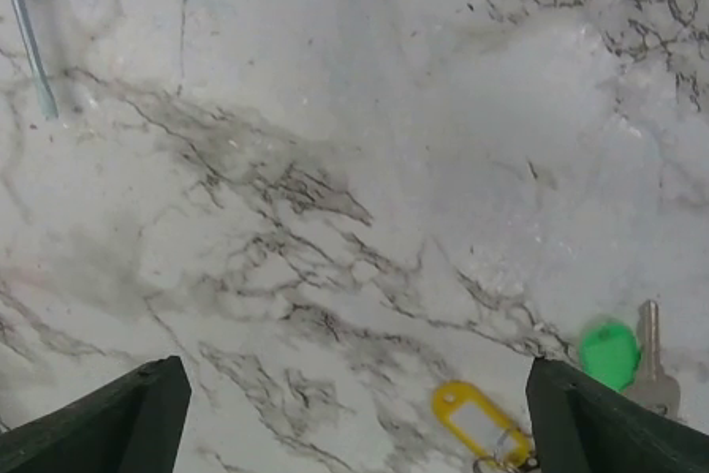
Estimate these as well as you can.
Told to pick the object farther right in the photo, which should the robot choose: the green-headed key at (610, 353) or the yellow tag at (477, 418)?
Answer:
The green-headed key.
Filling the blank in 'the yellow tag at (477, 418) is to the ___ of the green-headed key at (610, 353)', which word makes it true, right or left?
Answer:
Left.
